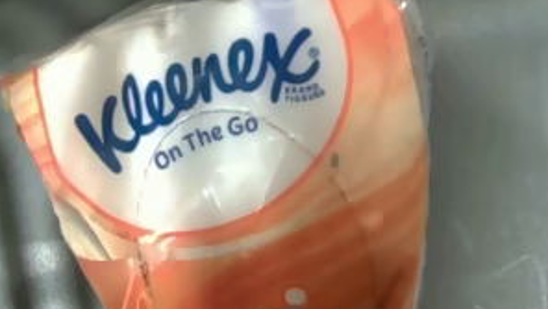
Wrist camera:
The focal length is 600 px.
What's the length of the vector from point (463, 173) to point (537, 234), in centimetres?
1.6 centimetres
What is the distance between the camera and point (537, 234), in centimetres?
9.9 centimetres
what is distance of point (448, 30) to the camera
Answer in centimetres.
9.6 centimetres
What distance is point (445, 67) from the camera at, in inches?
3.8 inches
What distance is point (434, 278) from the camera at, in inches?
4.0 inches
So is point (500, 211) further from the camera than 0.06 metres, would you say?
yes
